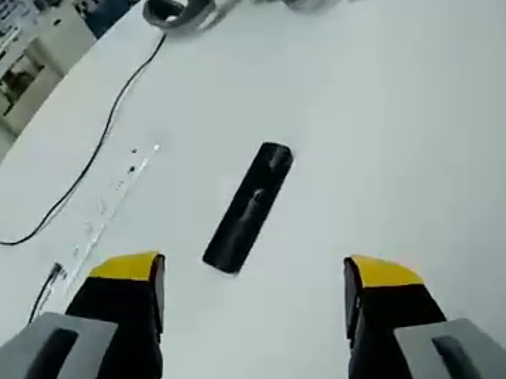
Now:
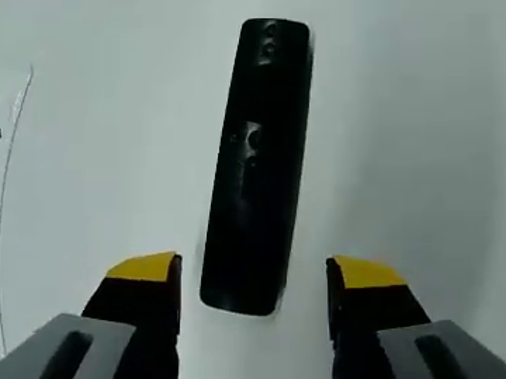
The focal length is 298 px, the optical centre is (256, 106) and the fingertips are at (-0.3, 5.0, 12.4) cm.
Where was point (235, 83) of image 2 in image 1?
[254, 166]
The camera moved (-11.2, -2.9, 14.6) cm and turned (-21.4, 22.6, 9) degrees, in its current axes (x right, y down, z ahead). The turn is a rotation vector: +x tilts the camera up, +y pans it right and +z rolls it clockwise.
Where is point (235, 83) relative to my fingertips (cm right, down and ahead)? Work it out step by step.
In image 1: (254, 166)
Lens distortion: small
Corrected for the turn = (254, 166) rotated by (21.4, -22.6, -9) degrees = (130, 62)
Parallax in x = 130 - 235 = -105 px
Pixels from centre = 130 - 256 = -126 px
Depth = (focal length · move right - pixels from centre · move ahead) / parallax = (298 · (-11.2) - (-126) · 14.6) / (-105) = (-3337.6 - (-1839.6)) / (-105) = -1498 / (-105) = 14.3 cm
Right of the camera = (x - centre x) · depth / focal length = (235 - 256) · 14.3 / 298 = -1.0 cm
Down from the camera = (y - centre y) · depth / focal length = (83 - 106) · 14.3 / 298 = -1.1 cm
From the fingertips = (right, down, depth) - fingertips = (-1.0, -1.1, 14.3) - (-0.3, 5.0, 12.4) = (-0.7, -6.1, 1.9) cm
Would the fingertips close on that exact spot? no
